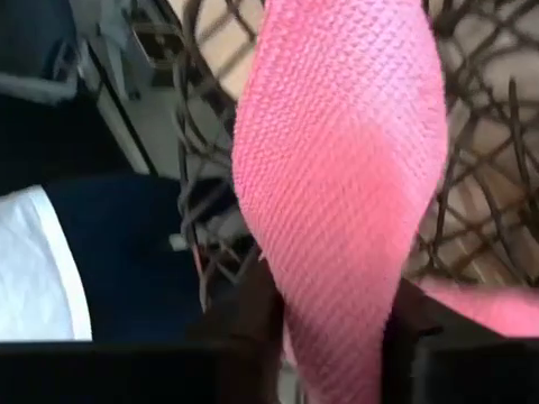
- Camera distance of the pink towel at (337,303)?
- 8 centimetres
